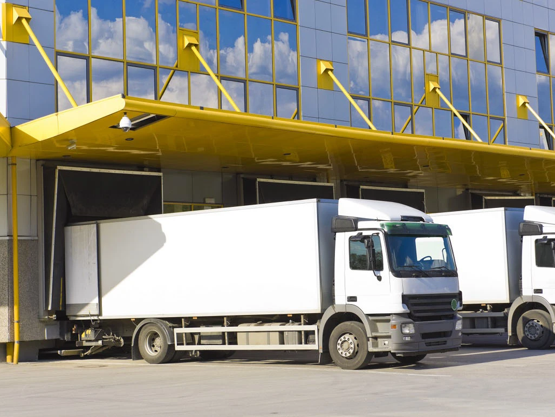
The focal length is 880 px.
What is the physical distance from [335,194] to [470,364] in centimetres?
1114

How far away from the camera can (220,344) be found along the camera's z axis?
16.9 meters

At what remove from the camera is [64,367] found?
18.3 metres

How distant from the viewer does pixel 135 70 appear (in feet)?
72.1

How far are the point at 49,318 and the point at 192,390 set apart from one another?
8.10m

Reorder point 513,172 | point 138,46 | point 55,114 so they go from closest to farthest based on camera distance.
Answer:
point 55,114 → point 138,46 → point 513,172

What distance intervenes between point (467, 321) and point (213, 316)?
598cm

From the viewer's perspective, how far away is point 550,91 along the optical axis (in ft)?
109

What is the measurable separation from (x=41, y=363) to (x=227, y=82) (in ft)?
28.9

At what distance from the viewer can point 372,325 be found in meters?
15.0

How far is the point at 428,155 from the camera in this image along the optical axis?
22943 millimetres

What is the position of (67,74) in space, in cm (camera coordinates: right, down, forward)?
(-495, -314, 2079)

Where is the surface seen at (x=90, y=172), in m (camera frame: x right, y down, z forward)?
(-4.38, -0.84, 20.68)

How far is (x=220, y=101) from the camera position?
23256mm

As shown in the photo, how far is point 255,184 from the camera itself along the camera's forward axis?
2434cm

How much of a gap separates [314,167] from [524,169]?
6.85 m

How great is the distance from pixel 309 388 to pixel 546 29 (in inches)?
978

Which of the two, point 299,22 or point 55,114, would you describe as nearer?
point 55,114

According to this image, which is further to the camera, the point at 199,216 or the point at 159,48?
the point at 159,48

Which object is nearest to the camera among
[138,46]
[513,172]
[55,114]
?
[55,114]

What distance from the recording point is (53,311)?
773 inches

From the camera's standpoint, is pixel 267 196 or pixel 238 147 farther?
pixel 267 196

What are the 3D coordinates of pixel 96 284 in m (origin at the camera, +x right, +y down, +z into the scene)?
(-3.86, 1.63, 18.82)
